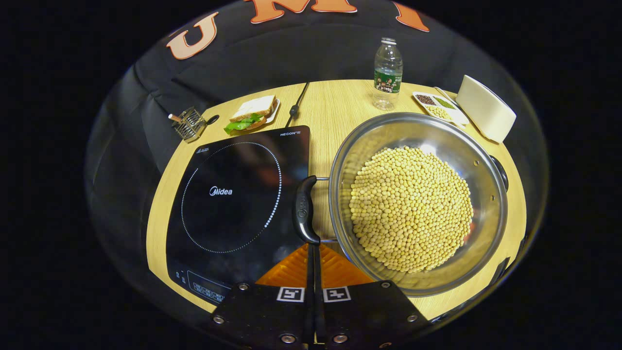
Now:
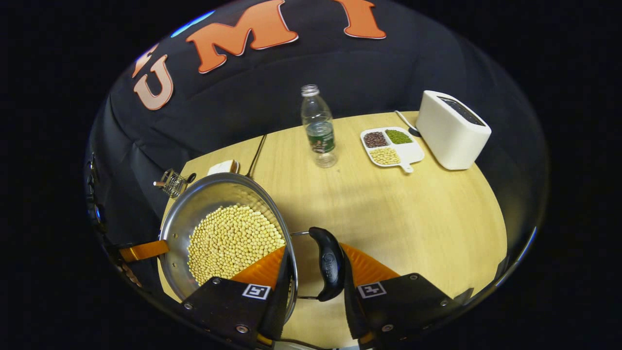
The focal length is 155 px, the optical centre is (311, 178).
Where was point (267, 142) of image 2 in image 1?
[311, 87]
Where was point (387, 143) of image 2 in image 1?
[436, 104]
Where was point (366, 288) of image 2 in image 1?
on the gripper
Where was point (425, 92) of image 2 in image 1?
[466, 76]
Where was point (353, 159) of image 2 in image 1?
[409, 109]
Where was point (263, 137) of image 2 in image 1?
[306, 83]
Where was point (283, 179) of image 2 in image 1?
[339, 115]
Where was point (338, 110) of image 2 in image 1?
hidden
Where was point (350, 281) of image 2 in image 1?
on the gripper
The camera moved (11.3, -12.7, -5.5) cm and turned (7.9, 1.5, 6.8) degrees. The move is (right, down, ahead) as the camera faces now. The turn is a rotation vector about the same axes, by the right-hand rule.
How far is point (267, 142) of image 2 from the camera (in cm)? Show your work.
In image 1: (311, 87)
Lens distortion: too large to triangulate
Depth: about 53.5 cm
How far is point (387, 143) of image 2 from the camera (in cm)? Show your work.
In image 1: (436, 104)
Lens distortion: too large to triangulate
Depth: about 38.7 cm
